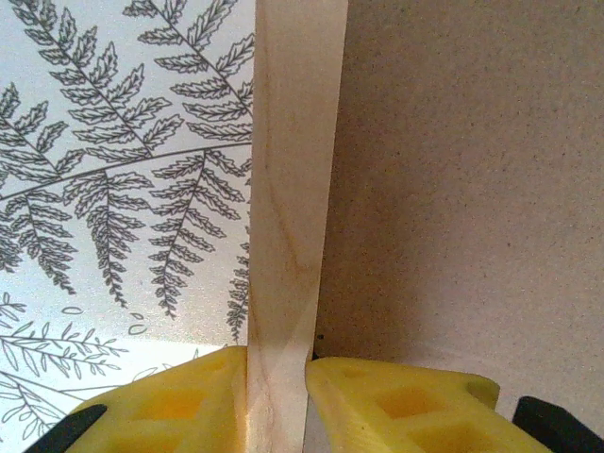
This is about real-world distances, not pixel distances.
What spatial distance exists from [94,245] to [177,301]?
0.079 ft

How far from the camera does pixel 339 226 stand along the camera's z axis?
0.09 m

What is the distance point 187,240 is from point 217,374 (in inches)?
1.28

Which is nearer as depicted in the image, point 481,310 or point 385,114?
point 385,114

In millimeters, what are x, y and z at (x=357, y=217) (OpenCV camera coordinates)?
(13, -2, 91)

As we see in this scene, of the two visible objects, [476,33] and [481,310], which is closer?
[476,33]

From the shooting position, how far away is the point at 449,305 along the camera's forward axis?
0.10 m

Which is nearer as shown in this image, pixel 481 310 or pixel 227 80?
pixel 227 80

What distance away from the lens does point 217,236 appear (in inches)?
3.51

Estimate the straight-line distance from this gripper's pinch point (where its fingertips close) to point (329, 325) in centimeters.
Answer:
1.2

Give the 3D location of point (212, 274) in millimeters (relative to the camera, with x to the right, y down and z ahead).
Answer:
(-23, 12, 93)

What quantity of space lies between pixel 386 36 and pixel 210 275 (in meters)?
0.07

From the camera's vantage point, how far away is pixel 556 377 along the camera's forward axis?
11.4 centimetres

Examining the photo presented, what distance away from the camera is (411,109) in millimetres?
82

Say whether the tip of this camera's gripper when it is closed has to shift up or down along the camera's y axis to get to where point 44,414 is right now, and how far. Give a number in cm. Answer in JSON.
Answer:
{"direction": "down", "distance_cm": 2.1}

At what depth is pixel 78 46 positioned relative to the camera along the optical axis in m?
0.07

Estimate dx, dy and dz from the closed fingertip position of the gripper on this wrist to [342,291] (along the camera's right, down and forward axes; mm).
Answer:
(8, -17, 4)

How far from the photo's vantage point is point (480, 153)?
86 millimetres

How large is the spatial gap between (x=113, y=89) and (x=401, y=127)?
0.06 meters

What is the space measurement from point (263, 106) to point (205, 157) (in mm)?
18

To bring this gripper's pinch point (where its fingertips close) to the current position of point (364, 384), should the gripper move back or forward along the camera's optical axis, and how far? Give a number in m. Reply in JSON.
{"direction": "back", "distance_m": 0.018}

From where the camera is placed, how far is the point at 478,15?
7.5cm

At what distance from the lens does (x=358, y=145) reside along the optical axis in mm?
84

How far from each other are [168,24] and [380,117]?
48mm

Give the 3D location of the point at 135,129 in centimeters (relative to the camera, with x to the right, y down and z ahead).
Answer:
(-3.7, -2.1, 7.9)
